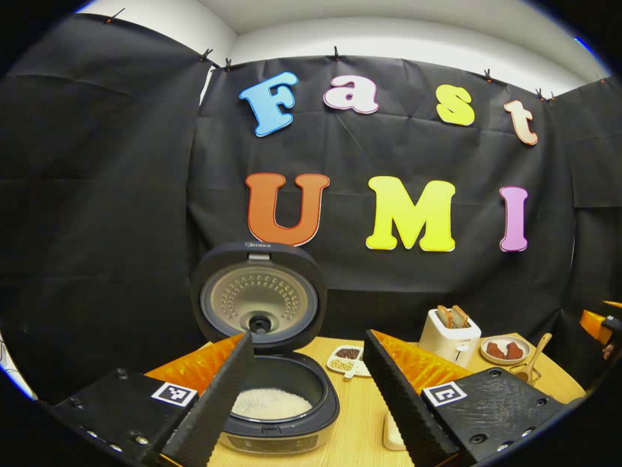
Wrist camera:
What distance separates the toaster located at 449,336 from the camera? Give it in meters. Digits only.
0.474

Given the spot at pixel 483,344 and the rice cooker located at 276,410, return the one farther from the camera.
spot at pixel 483,344

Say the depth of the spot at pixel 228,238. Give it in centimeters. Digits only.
88.6

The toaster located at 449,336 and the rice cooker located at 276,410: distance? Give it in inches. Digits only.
17.5

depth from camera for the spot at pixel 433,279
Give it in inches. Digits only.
31.1

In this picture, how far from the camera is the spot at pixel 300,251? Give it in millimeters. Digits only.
367

